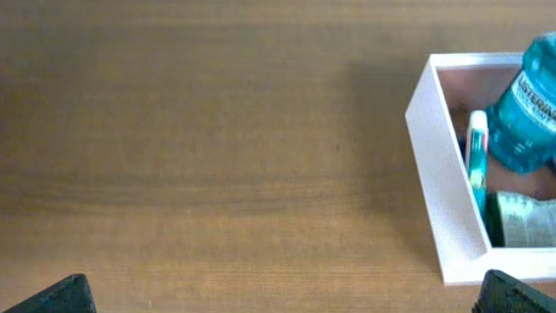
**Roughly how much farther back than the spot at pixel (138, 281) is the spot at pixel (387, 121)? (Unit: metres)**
0.086

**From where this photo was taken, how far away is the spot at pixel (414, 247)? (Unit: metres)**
0.366

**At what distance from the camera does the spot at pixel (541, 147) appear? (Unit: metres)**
0.365

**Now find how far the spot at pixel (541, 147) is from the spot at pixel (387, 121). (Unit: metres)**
0.151

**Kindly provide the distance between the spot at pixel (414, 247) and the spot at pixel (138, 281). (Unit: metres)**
0.253

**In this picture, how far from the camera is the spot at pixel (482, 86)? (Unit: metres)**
0.398

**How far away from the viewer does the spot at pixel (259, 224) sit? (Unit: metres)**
0.382

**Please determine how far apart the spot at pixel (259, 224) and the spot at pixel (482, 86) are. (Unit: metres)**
0.265

